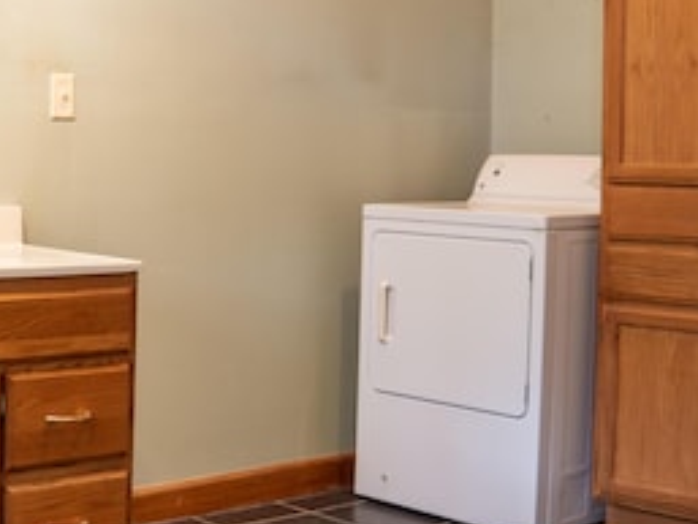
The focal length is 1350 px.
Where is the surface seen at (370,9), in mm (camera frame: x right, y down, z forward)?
(68, -803, 4301)

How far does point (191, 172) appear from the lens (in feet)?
12.6

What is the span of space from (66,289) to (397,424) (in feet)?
4.55

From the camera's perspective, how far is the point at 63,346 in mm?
2958

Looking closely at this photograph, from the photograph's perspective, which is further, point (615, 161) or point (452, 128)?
point (452, 128)

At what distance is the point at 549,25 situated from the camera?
4.56 meters

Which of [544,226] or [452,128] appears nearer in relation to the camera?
[544,226]

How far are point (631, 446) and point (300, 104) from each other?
1361 mm

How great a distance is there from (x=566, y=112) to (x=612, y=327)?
3.13ft

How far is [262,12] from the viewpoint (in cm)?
399

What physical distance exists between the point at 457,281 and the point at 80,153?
3.65ft

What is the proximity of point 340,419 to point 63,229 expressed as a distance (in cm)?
121

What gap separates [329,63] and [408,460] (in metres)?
1.22

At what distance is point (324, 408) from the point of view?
425 cm

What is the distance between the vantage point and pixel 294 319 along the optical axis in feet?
13.5

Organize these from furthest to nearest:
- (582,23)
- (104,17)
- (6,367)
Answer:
(582,23), (104,17), (6,367)

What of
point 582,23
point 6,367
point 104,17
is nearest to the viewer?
point 6,367

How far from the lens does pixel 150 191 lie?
12.2 ft

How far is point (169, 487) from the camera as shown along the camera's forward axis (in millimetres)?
3795

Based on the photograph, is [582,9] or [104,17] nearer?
[104,17]

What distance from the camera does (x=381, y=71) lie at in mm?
4348

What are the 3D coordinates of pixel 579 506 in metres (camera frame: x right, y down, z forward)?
(0.63, 0.67, 3.91)

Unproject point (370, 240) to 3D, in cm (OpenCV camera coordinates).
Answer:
(6, -7, 407)
